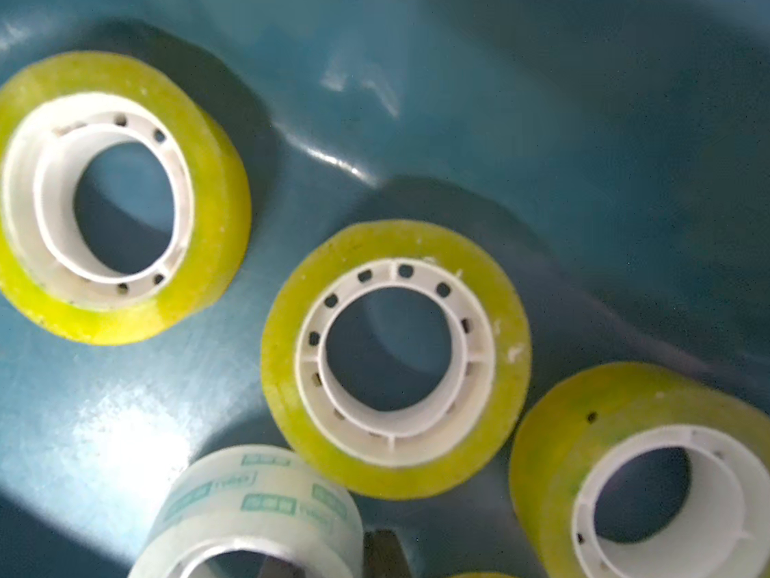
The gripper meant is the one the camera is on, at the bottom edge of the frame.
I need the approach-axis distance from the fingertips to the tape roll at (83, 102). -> 2.7 centimetres.
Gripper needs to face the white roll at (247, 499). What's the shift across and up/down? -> 1.7 centimetres left and 1.9 centimetres up in the gripper frame.
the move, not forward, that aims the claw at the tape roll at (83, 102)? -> Jog 4.6 centimetres left and 8.3 centimetres up.
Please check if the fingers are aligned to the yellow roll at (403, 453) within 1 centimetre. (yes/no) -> No
